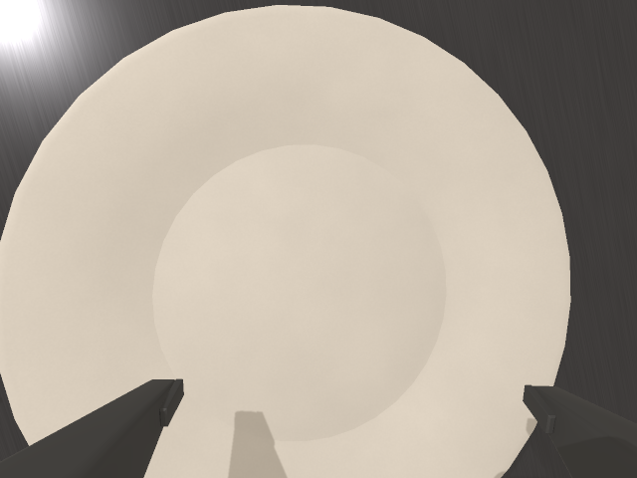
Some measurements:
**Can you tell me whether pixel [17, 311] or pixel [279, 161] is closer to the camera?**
Looks like pixel [17, 311].

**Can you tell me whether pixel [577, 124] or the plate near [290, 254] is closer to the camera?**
Looks like the plate near [290, 254].

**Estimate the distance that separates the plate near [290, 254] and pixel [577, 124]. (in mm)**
147 mm or so.

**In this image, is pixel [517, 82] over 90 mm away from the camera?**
Yes.

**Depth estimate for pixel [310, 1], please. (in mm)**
187 mm.

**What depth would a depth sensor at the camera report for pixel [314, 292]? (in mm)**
189 mm, roughly.

